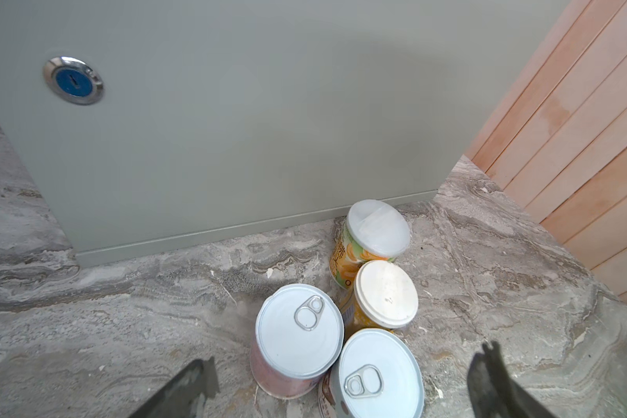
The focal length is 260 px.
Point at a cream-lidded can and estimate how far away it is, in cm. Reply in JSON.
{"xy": [296, 347], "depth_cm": 21.1}
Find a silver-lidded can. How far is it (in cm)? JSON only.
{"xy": [372, 395], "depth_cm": 20.4}
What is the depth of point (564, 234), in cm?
63.5
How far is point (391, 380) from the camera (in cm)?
21.7
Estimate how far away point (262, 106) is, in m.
0.230
